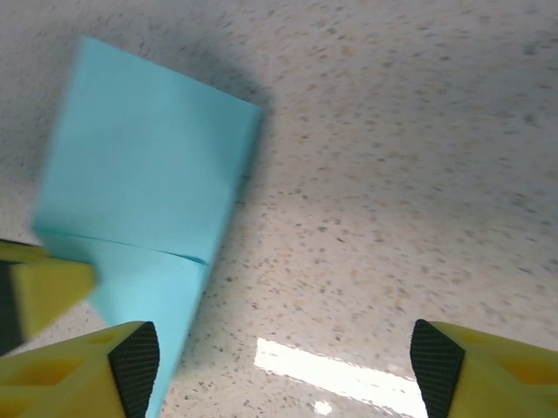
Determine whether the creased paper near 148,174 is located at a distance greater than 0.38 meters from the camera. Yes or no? No.
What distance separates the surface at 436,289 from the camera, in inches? Around 6.6 inches.
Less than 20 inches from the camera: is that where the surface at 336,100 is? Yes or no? Yes.
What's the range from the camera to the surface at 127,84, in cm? I'd say 17.6 centimeters.
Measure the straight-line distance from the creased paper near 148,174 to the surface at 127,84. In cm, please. roughly 4.7 centimeters
